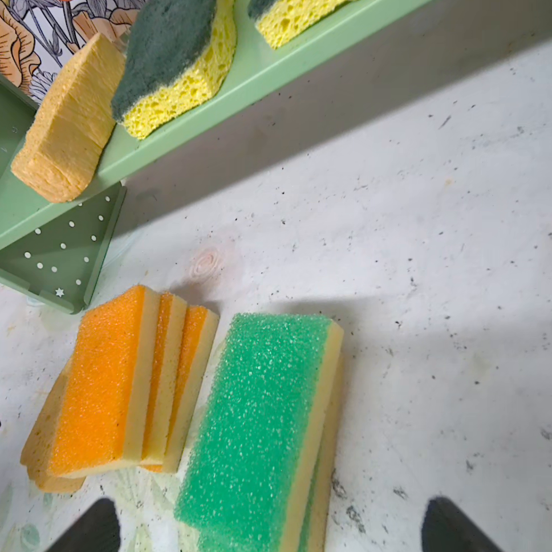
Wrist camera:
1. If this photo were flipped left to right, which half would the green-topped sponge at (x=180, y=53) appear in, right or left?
right
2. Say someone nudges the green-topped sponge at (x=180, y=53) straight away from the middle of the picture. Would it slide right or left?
left
